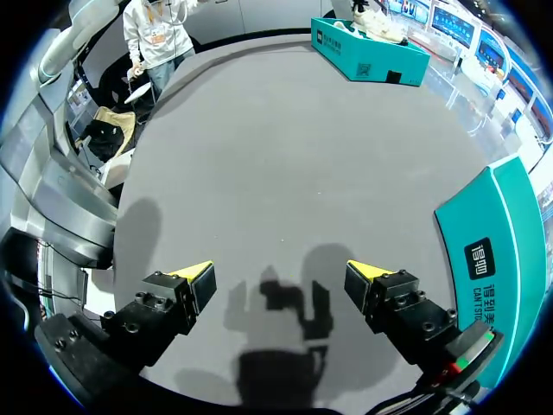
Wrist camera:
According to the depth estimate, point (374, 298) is 67 millimeters from the camera.
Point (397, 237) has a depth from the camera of 226 millimeters.
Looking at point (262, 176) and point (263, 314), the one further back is point (262, 176).
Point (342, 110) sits 349 millimeters from the camera.
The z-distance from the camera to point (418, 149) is 291 millimeters.
